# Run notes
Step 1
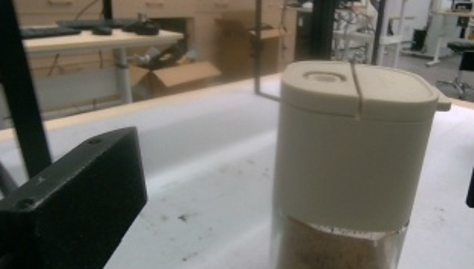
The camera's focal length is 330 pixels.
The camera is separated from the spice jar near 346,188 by 12 centimeters.
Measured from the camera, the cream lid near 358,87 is 12 centimeters away.
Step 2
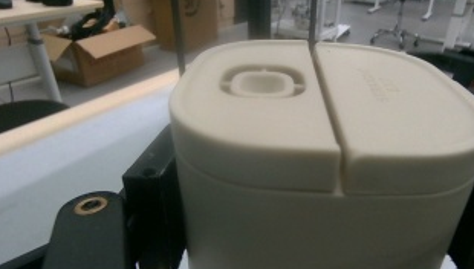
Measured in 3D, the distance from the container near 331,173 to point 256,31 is 150 centimeters.
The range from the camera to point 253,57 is 7 centimeters.
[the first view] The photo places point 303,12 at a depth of 215 centimeters.
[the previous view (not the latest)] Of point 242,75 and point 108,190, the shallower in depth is point 108,190.
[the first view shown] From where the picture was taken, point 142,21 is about 150 centimeters away.
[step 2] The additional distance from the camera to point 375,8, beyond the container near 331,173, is 435 centimeters.
